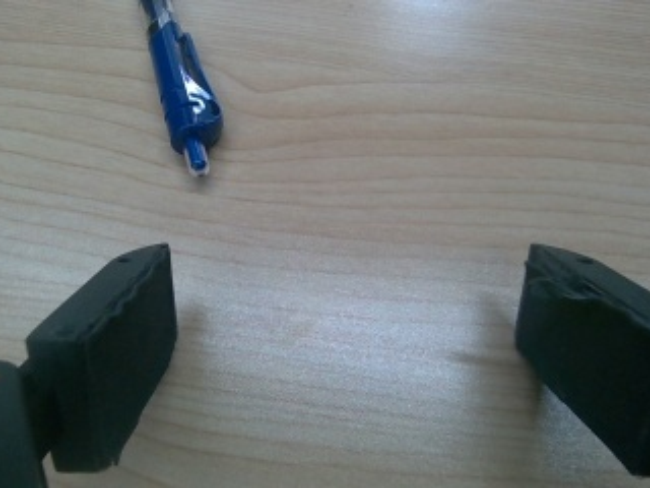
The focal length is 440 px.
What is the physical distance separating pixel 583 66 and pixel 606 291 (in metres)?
0.112

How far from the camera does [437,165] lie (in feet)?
0.422

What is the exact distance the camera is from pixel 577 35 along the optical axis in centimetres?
15.7

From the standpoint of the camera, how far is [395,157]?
129 millimetres

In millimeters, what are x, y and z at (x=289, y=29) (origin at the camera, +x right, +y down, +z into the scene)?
(-13, -76, 155)

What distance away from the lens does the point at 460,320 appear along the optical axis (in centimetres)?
10.8

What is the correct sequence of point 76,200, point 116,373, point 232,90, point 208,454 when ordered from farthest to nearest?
point 232,90 > point 76,200 > point 208,454 > point 116,373

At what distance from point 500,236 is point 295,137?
6.4 centimetres

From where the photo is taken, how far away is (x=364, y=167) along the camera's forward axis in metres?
0.127

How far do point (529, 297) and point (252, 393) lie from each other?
2.40 inches

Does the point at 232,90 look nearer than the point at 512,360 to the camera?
No

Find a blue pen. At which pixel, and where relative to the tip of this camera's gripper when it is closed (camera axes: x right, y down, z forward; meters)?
[185, 84], offset (-0.046, -0.054, 0.016)

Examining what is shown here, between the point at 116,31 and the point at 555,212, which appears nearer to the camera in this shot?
the point at 555,212

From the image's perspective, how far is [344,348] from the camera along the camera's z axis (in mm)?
103

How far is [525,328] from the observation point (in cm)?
9.0

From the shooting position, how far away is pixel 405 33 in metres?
0.155

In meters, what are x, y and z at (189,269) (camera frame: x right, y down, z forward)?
(-0.034, 0.006, 0.111)

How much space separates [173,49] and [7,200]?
0.066 m
